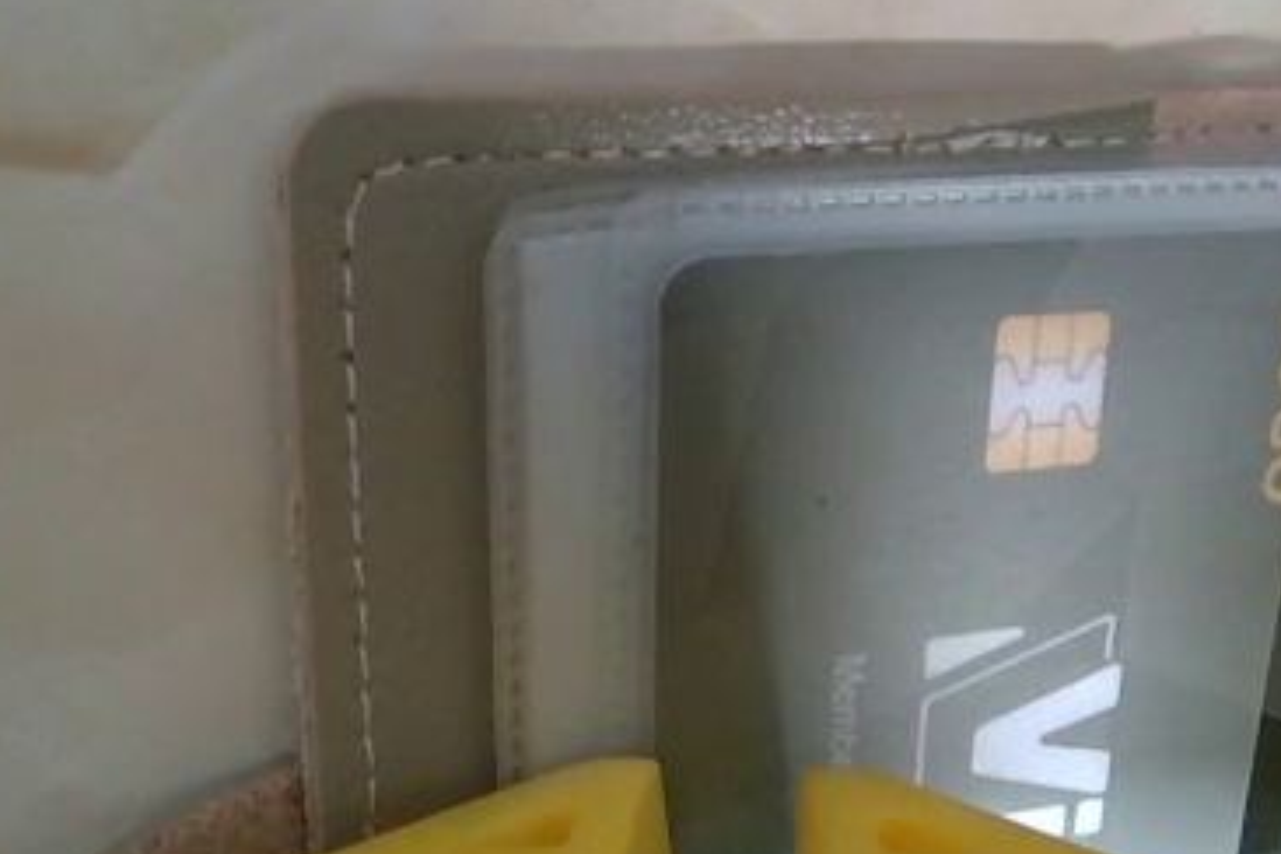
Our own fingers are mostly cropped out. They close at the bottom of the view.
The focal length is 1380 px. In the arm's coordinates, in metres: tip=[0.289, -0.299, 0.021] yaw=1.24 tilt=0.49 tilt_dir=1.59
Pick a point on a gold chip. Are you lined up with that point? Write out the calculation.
Gold chip: pixel (1048, 393)
Where the gripper would land: (722, 822)
Gap right in the image: about 0.024 m
Gap up in the image: about 0.028 m
Image right, in the arm's axes = (cos(yaw), sin(yaw)) = (cos(1.24), sin(1.24)) = (0.325, 0.946)
Image up, in the arm's axes = (-sin(yaw), cos(yaw)) = (-0.946, 0.325)
Move = gap right * image right + gap up * image up = 0.024 * (0.325, 0.946) + 0.028 * (-0.946, 0.325) = (-0.019, 0.032) m
Goal = tip + move = (0.289, -0.299) + (-0.019, 0.032) = (0.270, -0.267) m
Distance to move = sqrt((-0.019)^2 + 0.032^2) = 0.037 m
Lined up (within 0.02 m)? 0.037 >= 0.02, so no
